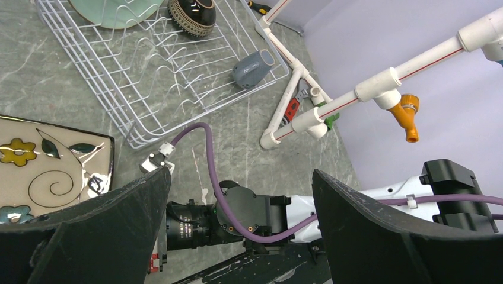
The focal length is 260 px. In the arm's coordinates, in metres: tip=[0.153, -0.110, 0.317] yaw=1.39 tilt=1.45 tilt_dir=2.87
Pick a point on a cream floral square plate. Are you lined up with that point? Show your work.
Cream floral square plate: pixel (56, 158)
Going straight down, the gripper lands at: (107, 241)
Gap right in the image ≈ -0.093 m
Gap up in the image ≈ 0.087 m
Image right, in the arm's axes = (cos(yaw), sin(yaw)) = (cos(1.39), sin(1.39)) = (0.180, 0.984)
Image up, in the arm's axes = (-sin(yaw), cos(yaw)) = (-0.984, 0.180)
Move = gap right * image right + gap up * image up = -0.093 * (0.180, 0.984) + 0.087 * (-0.984, 0.180) = (-0.102, -0.076) m
Target = tip + move = (0.153, -0.110) + (-0.102, -0.076) = (0.051, -0.186) m
Distance to move = sqrt((-0.102)^2 + (-0.076)^2) = 0.127 m
Lined up (within 0.02 m)? 0.127 >= 0.02, so no
